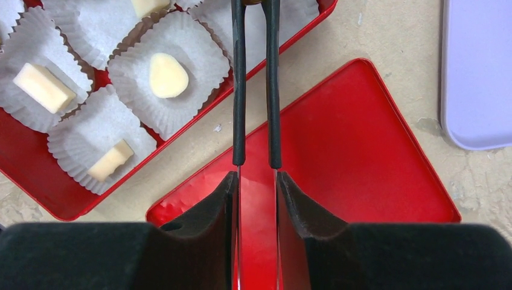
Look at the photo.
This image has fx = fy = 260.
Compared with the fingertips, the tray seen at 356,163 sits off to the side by 3.6in right.
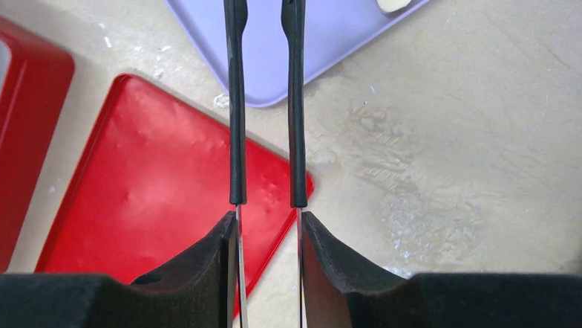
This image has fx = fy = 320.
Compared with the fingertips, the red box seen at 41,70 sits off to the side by 7.0in left.
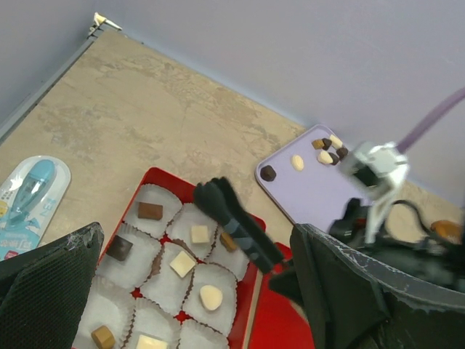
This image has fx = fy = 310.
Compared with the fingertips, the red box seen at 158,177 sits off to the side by 3.4in left.
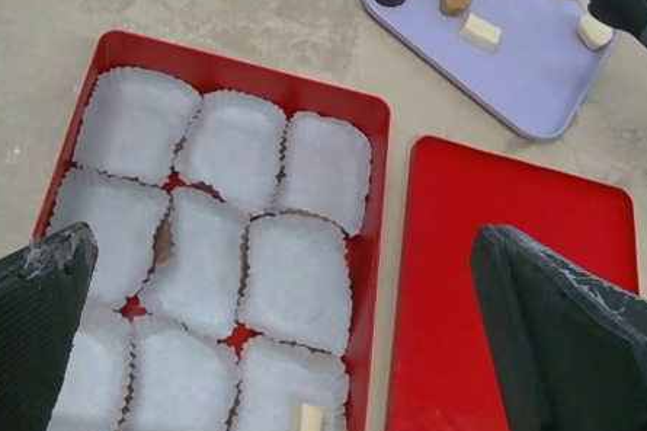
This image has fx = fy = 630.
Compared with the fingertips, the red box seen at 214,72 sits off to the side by 2.8in left.
